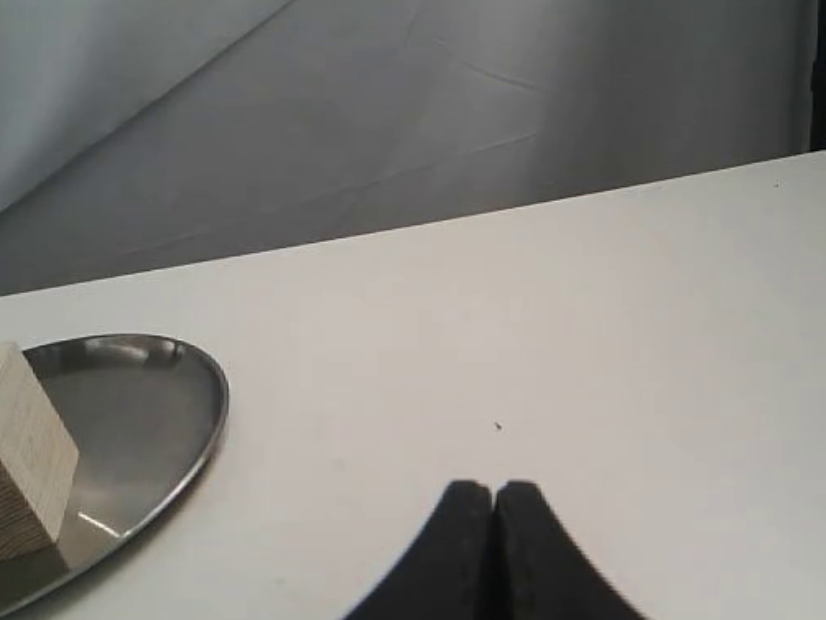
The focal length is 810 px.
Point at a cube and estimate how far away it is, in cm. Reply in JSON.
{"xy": [17, 453], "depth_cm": 40.2}
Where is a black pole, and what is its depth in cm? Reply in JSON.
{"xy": [825, 79], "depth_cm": 105.5}
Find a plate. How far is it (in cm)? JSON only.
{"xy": [142, 400], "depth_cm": 50.9}
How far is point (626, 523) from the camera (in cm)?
36.4
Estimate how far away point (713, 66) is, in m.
1.090
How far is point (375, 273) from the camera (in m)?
0.625
